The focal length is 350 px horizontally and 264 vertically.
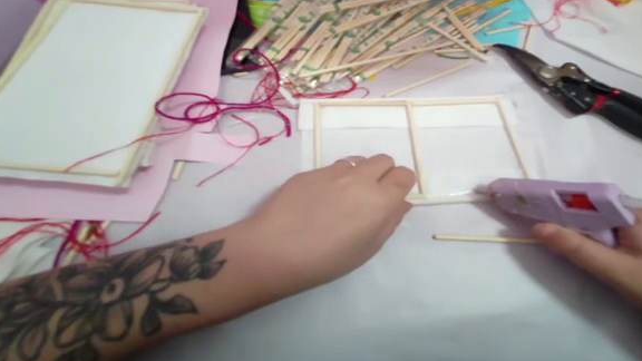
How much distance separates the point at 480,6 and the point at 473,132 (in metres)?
0.20

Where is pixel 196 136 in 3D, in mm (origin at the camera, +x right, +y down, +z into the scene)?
(-101, -50, 306)

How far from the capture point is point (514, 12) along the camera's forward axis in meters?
0.31

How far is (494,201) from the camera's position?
26.6 cm

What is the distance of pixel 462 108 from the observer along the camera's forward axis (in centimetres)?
29.6

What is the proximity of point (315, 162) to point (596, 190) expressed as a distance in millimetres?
198

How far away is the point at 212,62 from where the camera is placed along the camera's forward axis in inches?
12.00

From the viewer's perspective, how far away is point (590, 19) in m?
0.30

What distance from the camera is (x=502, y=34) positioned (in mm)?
312

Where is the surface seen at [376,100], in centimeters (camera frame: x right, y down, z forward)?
(4.9, -9.3, 30.3)

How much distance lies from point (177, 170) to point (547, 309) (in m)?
0.30

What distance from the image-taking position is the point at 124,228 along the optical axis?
301 millimetres

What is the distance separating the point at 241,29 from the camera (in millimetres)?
328

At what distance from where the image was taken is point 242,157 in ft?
1.00

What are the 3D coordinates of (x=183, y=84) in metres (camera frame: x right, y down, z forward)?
(-0.118, -0.110, 0.306)
